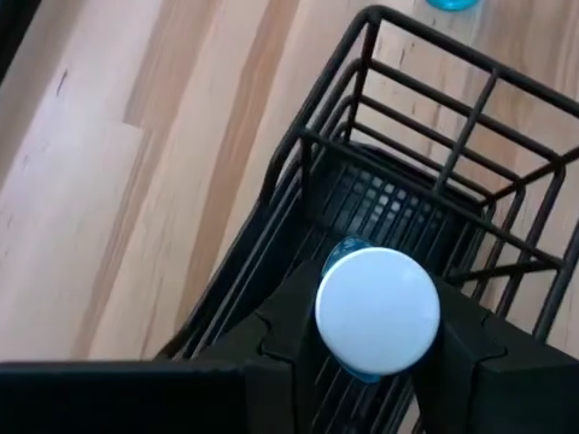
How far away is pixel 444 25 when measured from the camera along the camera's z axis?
0.200 meters

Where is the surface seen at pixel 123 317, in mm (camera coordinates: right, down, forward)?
(-73, 45, 180)

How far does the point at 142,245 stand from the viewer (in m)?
0.187

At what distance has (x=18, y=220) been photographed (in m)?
0.193

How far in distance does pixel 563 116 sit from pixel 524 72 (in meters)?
0.030

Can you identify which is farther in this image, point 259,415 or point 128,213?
point 128,213

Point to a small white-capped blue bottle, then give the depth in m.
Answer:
(376, 311), 0.070 m

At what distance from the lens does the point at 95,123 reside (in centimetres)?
20.2

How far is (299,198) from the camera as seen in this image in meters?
0.171

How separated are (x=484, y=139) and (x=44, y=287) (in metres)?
0.218

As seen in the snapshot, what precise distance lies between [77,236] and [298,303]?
14.8 cm

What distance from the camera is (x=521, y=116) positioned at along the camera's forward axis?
18.7 centimetres

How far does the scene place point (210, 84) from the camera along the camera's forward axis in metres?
0.202

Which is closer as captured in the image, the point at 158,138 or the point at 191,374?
the point at 191,374

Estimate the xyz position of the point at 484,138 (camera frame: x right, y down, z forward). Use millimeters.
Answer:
(97, -39, 185)

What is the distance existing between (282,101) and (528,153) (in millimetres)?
125

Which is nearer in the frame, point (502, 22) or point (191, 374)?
point (191, 374)

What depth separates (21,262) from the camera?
18.8cm
